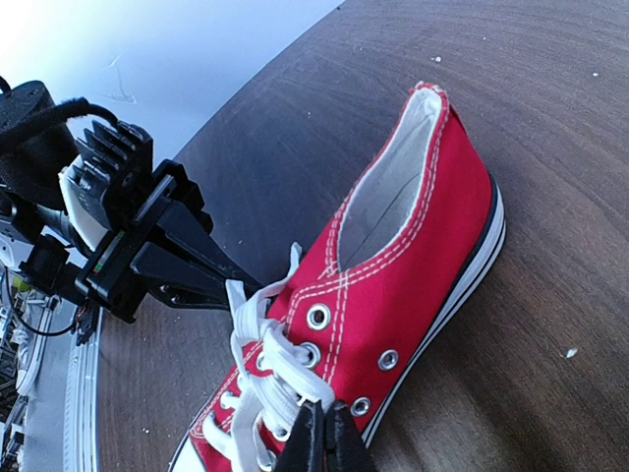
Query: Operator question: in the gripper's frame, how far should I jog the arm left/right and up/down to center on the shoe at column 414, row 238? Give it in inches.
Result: Right: 1.2 in; up: 1.6 in.
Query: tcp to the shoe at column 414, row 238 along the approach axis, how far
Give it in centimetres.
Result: 4.0 cm.
